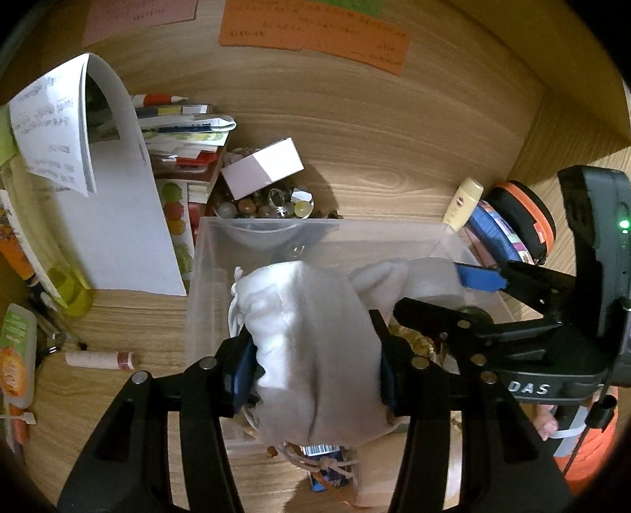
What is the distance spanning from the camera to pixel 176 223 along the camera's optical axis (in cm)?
18.3

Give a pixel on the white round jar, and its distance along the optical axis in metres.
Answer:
(433,276), 0.157 metres

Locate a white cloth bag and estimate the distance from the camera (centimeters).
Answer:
[316, 334], 8.7 centimeters

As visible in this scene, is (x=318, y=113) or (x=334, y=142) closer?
(x=318, y=113)

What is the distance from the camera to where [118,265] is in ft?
0.56

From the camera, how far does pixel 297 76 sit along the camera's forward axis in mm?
210

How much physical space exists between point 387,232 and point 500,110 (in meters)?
0.32

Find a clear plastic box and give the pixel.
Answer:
(275, 225)

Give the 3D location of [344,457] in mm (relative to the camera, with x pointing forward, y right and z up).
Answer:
(135, 21, -151)

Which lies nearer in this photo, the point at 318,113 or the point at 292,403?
the point at 292,403

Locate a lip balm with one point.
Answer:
(98, 360)

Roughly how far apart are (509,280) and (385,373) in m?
0.14

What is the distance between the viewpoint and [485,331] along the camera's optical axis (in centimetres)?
9.0

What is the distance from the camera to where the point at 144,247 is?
16.5cm

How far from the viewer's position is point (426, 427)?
48 mm

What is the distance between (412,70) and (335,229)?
0.23 meters

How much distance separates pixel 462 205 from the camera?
0.34 m

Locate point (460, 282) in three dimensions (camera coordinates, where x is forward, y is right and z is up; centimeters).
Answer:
(16.0, 10.9, -2.0)

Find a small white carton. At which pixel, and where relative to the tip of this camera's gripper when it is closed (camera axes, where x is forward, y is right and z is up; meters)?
[264,165], offset (0.078, -0.047, 0.117)

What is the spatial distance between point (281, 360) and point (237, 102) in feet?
0.84

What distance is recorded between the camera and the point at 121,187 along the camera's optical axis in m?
0.12

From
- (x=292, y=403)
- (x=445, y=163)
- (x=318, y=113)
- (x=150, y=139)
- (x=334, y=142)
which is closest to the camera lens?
(x=292, y=403)
